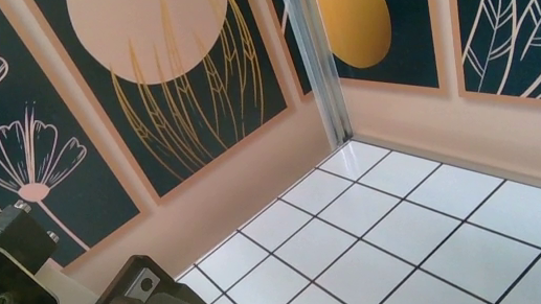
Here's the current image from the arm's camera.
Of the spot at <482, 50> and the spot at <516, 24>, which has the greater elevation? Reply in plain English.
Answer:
The one that's higher is the spot at <516, 24>.
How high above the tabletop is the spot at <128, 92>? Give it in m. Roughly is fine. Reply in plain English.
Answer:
Relative to the tabletop, the height of the spot at <128, 92> is 0.29 metres.
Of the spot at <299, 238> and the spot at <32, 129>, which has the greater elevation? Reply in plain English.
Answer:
Of the spot at <299, 238> and the spot at <32, 129>, the spot at <32, 129> is higher.
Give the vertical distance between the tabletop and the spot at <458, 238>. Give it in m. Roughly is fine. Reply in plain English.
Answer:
The spot at <458, 238> is 0.00 metres above the tabletop.
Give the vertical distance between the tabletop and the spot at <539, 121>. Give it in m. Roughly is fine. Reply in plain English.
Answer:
The spot at <539, 121> is 0.08 metres above the tabletop.
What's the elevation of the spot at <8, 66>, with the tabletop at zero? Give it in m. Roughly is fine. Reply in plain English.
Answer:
The spot at <8, 66> is 0.41 metres above the tabletop.
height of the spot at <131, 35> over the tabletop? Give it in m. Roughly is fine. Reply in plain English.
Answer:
Relative to the tabletop, the height of the spot at <131, 35> is 0.36 metres.
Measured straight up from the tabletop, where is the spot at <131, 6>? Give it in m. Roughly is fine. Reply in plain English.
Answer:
Relative to the tabletop, the height of the spot at <131, 6> is 0.40 metres.
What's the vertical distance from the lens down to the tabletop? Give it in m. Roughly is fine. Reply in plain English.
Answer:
The camera is 0.45 metres above the tabletop.
